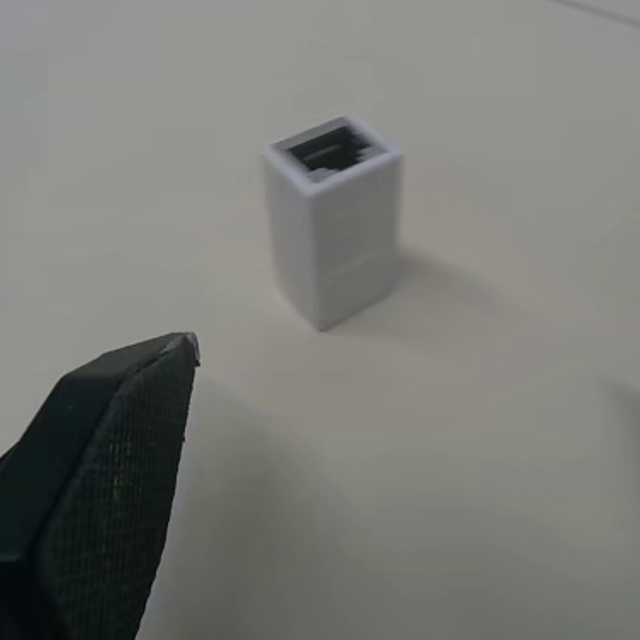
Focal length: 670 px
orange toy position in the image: Not in frame
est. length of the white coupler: 39 mm
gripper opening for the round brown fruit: No round brown fruit visible
